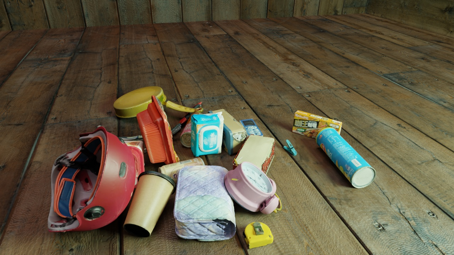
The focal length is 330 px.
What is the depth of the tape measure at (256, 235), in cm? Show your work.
Edges: (244, 238), (271, 232)
Real size ≈ 5.9 cm
Apparent size = √((271 − 244)² + (238 − 232)²) = 28 px
Depth = focal length × real size ÷ apparent size = 330 × 5.9 ÷ 28 = 69.5 cm
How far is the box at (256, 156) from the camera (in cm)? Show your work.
Edges: (238, 151), (274, 156)
Real size ≈ 10.1 cm
Apparent size = √((274 − 238)² + (156 − 151)²) = 36 px
Depth = focal length × real size ÷ apparent size = 330 × 10.1 ÷ 36 = 92.6 cm
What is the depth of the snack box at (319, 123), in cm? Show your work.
Edges: (293, 121), (340, 133)
Real size ≈ 15.8 cm
Apparent size = √((340 − 293)² + (133 − 121)²) = 49 px
Depth = focal length × real size ÷ apparent size = 330 × 15.8 ÷ 49 = 106.4 cm
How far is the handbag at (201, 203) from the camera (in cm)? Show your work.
Edges: (205, 165), (205, 241)
Real size ≈ 17.7 cm
Apparent size = 241 − 165 = 76 px
Depth = focal length × real size ÷ apparent size = 330 × 17.7 ÷ 76 = 76.9 cm
